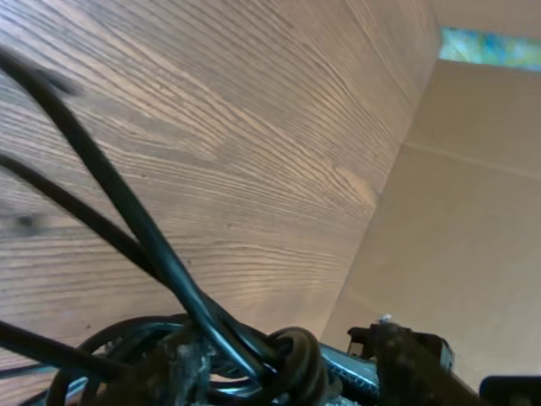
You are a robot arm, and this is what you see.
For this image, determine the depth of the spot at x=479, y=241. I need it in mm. Around 747 millimetres.
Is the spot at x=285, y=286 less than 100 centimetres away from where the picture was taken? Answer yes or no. Yes.
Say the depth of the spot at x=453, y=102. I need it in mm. The spot at x=453, y=102 sits about 823 millimetres away.
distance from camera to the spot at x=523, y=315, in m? About 0.685 metres from the camera.
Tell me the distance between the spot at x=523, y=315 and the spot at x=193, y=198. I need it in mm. Straight line: 645 millimetres.
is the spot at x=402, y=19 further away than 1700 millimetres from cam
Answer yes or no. No.
